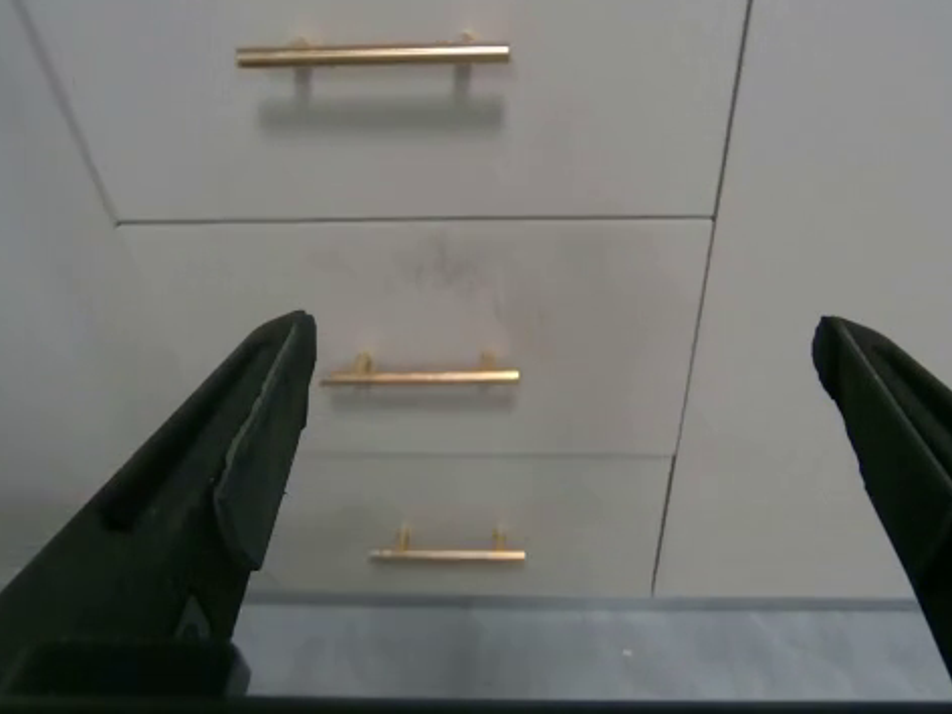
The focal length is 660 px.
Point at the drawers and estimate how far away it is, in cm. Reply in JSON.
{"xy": [412, 140], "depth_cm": 39.8}
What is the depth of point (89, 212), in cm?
42.7
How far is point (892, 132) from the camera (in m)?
0.398
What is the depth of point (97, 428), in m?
0.569
